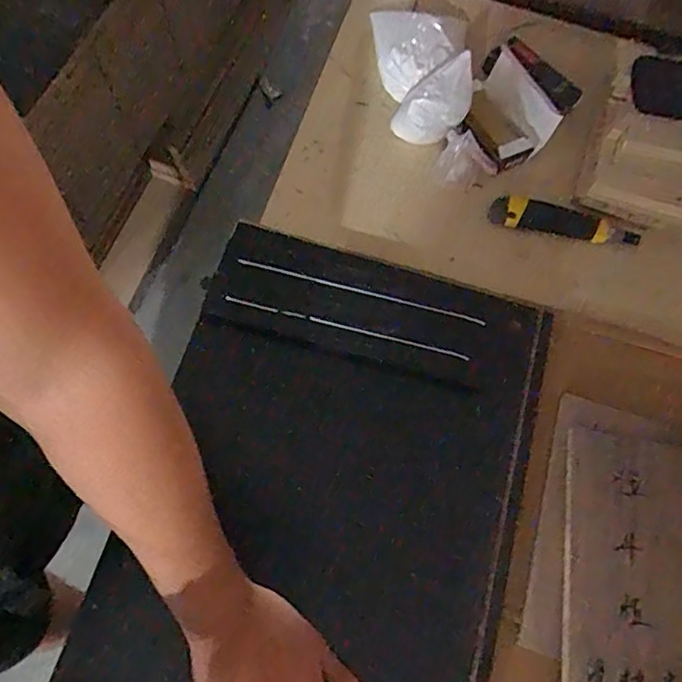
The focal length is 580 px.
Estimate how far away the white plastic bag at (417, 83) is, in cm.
73.2
